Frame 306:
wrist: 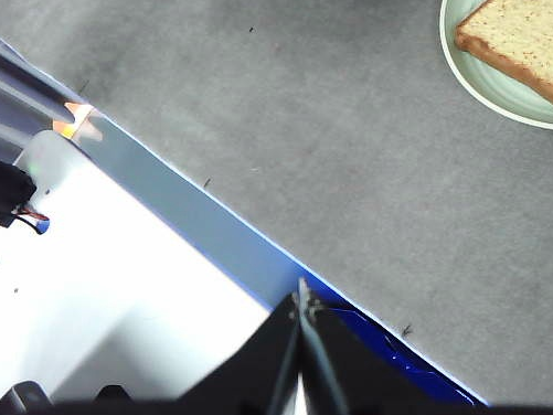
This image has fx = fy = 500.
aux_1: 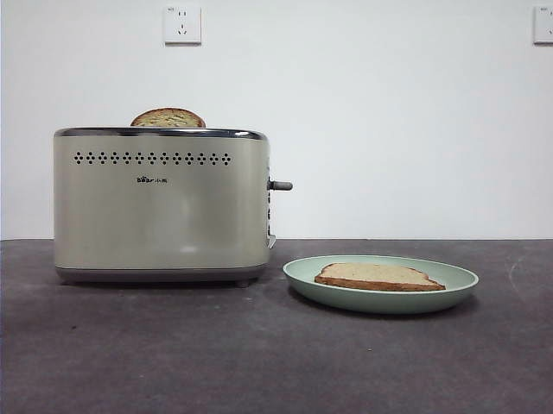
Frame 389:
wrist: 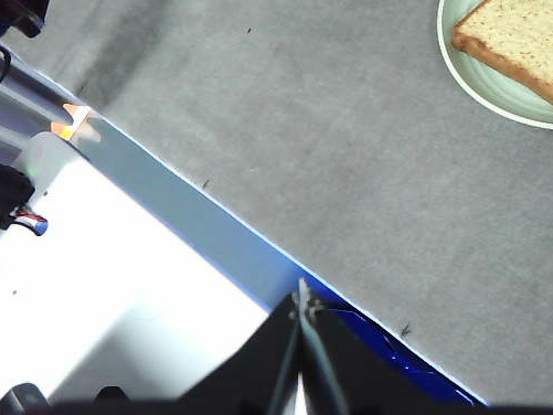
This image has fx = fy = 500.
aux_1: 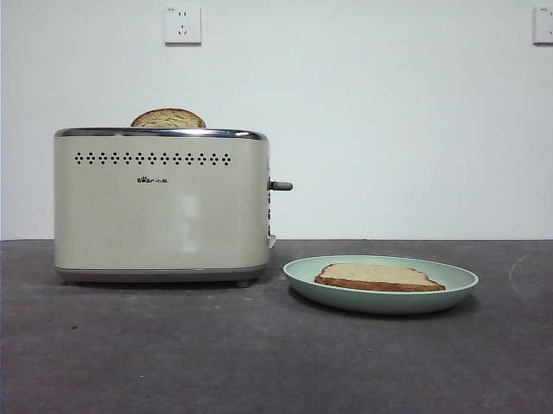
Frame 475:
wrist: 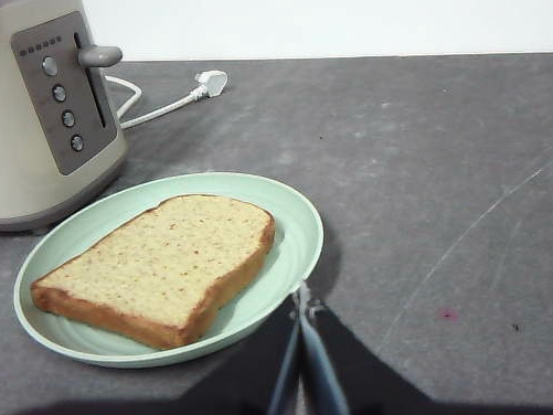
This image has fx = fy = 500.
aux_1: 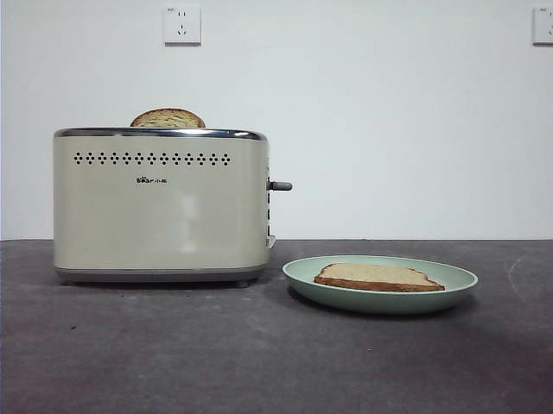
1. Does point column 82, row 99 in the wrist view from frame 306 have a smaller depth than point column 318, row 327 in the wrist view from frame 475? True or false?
false
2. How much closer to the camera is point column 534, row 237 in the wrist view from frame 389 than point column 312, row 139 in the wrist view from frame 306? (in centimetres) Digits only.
9.6
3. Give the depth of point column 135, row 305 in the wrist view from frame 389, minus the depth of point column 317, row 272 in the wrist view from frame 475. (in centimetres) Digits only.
11.0
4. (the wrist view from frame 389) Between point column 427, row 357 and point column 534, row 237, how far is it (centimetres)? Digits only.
10.5
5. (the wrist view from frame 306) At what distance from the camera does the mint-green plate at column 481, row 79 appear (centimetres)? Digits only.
35.5
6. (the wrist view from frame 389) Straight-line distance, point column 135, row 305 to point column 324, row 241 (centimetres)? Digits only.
18.1
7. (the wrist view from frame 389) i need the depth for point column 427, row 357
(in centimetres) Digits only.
32.5
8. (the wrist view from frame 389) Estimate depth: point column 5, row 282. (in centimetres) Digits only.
52.1
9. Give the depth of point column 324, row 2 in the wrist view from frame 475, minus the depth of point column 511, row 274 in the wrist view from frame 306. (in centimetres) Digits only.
39.1
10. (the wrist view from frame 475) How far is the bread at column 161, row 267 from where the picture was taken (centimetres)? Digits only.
31.7
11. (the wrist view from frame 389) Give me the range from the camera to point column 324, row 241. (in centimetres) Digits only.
38.2
